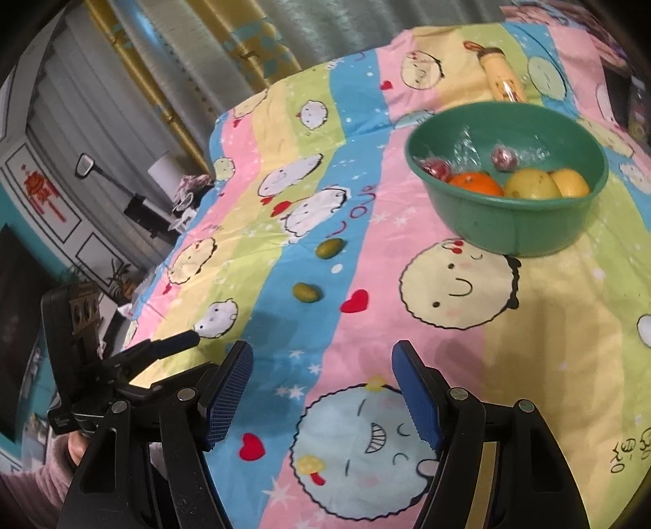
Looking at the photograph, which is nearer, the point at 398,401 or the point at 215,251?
the point at 398,401

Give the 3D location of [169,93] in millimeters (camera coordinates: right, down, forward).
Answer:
(-710, -852, 750)

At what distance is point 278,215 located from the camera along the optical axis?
413mm

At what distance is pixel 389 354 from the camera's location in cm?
17.3

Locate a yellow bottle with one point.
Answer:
[502,79]

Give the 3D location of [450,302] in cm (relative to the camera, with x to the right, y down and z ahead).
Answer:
(9.9, 1.8, 17.7)

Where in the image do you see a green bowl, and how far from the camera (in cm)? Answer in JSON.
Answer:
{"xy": [517, 231], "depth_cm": 13.6}

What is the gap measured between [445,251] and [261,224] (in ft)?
1.019

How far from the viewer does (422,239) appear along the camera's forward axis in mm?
232

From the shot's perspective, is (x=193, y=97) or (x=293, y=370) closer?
(x=293, y=370)

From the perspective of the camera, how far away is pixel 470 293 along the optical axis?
17.2 centimetres

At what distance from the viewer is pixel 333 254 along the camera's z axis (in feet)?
0.910

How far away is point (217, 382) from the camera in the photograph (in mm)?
79

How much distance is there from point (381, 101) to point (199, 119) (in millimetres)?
920

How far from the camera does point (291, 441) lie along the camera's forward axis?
161 millimetres

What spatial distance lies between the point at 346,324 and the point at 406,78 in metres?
0.501

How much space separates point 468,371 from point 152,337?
479 mm

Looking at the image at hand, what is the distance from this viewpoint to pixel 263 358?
228 mm
